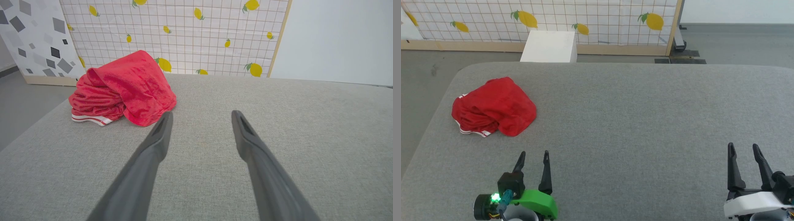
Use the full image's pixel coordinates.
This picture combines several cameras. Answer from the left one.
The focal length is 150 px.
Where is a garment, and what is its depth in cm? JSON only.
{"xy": [123, 88], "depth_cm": 23.9}
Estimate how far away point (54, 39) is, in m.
0.892
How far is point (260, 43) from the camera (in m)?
0.861
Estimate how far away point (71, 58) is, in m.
0.959
